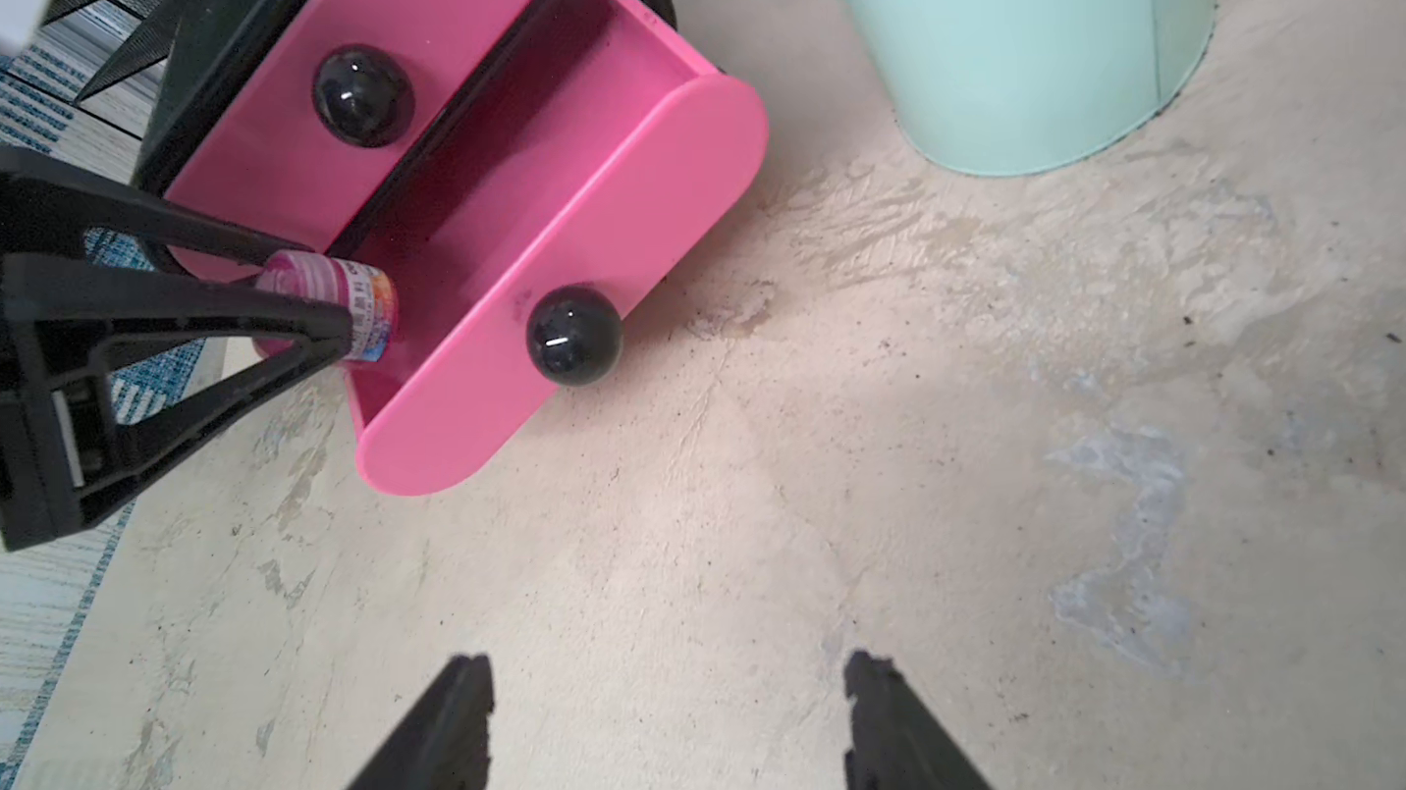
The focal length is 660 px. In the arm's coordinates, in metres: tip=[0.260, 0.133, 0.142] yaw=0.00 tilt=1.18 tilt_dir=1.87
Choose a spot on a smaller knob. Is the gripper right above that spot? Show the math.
Smaller knob: pixel (358, 91)
Where the gripper would land: (942, 767)
Gap right in the picture ≈ -0.094 m
Gap up in the picture ≈ 0.163 m
Picture right, in the arm's axes = (cos(yaw), sin(yaw)) = (cos(0.00), sin(0.00)) = (1.000, 0.000)
Picture up, in the arm's axes = (-sin(yaw), cos(yaw)) = (0.000, 1.000)
Move = gap right × picture right + gap up × picture up = -0.094 × (1.000, 0.000) + 0.163 × (0.000, 1.000) = (-0.094, 0.163) m
Target = tip + move = (0.260, 0.133) + (-0.094, 0.163) = (0.166, 0.296) m
Distance to move = √((-0.094)² + 0.163²) = 0.188 m
Lined up (within 0.02 m)? 0.188 ≥ 0.02, so no
